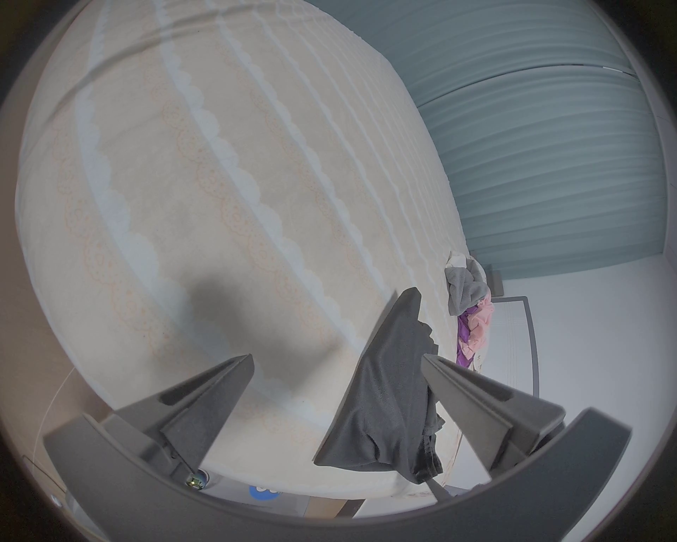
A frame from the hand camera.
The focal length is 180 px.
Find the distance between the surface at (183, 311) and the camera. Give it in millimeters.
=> Roughly 75 millimeters.
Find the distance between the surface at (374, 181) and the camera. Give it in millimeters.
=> Roughly 233 millimeters.
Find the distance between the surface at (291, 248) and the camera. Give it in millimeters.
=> Roughly 131 millimeters.
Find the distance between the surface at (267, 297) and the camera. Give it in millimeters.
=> Roughly 113 millimeters.
